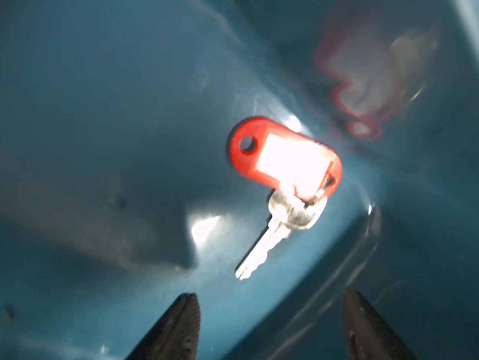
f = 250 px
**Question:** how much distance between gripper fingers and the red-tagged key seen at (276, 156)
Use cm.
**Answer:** 5.3cm

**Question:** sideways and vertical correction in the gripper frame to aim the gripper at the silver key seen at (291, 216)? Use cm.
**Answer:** right: 0.8cm, up: 2.1cm

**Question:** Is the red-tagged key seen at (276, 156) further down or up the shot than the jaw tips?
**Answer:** up

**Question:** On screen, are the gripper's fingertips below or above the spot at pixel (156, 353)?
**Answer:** above

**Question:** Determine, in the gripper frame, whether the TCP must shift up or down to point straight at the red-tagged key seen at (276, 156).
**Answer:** up

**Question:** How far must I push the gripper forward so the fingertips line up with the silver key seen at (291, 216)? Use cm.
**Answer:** 2.3cm

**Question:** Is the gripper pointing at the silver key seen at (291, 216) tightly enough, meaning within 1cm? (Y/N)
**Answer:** N

